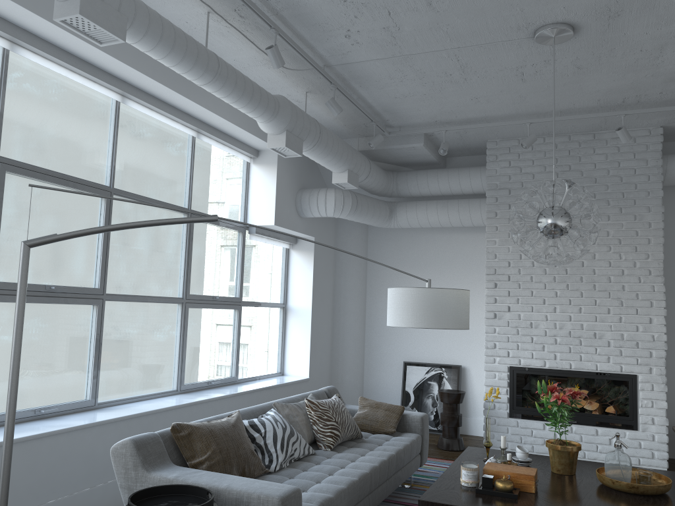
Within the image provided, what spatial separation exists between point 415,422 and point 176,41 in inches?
128

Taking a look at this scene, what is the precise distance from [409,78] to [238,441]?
3082mm

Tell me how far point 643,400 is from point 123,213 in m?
18.6

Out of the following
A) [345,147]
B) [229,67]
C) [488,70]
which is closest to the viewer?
[229,67]

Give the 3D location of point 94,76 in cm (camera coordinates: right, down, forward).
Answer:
(-165, -120, 396)

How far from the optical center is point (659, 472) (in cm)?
367

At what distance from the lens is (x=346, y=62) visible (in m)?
4.45

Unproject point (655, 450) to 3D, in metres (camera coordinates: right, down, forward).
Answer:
(2.92, 1.82, 5.37)

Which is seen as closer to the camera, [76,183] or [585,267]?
[76,183]

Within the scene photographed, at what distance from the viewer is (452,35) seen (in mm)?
3972

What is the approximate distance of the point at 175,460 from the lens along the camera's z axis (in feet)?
9.91

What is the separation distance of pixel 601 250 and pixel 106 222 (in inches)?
178

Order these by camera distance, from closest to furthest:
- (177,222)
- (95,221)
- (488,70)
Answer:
(177,222) < (488,70) < (95,221)

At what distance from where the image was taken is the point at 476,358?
21.8ft

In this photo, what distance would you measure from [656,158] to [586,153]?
62 cm

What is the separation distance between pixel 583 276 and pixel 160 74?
430 centimetres

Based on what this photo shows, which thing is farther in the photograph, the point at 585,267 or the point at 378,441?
the point at 585,267

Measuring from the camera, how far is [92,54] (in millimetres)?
3778

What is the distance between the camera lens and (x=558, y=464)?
3.53 meters

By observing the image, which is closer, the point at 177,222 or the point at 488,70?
the point at 177,222

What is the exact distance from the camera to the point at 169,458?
2964 millimetres

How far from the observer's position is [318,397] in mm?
4730

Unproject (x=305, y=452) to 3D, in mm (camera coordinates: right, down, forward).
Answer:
(-202, 1263, 3691)
